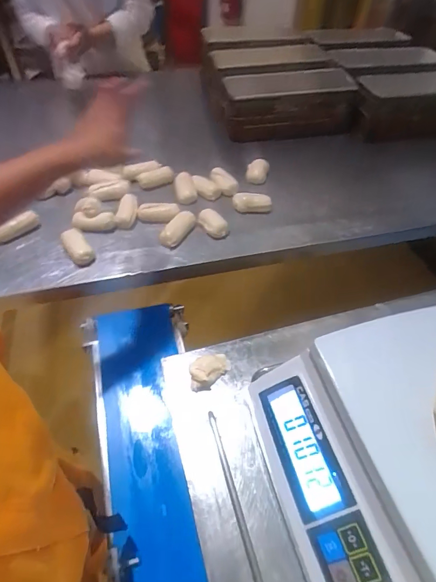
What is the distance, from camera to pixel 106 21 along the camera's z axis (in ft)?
4.308

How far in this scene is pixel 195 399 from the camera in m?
0.637

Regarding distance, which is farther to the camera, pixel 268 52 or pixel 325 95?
pixel 268 52

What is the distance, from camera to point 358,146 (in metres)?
1.050

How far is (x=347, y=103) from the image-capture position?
0.959m

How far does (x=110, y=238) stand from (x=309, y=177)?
63.5 cm

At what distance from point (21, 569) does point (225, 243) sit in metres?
0.615

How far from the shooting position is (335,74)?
3.116 ft

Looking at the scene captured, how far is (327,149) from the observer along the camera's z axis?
104.8 centimetres

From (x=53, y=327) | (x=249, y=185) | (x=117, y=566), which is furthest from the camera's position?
(x=249, y=185)

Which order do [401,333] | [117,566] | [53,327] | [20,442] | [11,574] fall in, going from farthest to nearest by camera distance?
1. [53,327]
2. [117,566]
3. [401,333]
4. [20,442]
5. [11,574]

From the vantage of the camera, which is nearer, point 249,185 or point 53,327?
point 53,327

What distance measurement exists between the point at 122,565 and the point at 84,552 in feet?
0.931

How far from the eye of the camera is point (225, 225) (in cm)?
77.0

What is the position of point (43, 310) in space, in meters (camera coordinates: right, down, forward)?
(-0.359, 0.040, 0.740)

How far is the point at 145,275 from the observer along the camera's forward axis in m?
0.730

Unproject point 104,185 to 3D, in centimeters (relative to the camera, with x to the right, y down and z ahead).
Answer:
(-27.5, -25.7, 87.3)

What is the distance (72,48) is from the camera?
1.061 m

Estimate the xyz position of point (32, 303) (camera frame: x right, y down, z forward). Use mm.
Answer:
(-376, 25, 728)

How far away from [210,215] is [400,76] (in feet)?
2.210

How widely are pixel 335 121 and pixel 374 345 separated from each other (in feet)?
2.655

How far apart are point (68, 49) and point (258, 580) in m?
1.335
